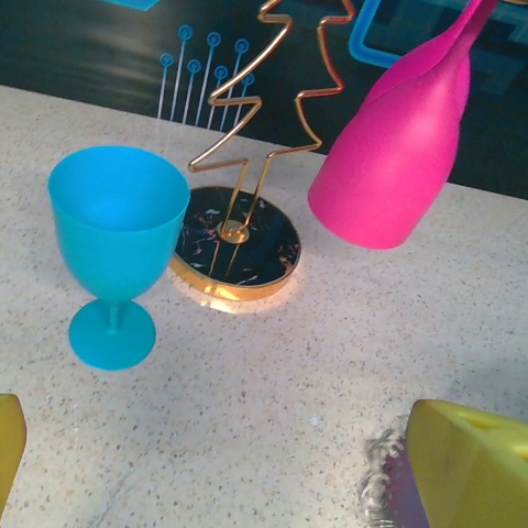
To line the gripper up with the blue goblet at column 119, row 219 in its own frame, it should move 7 centimetres left and 4 centimetres down.
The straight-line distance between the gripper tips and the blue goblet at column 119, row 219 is 23 centimetres.
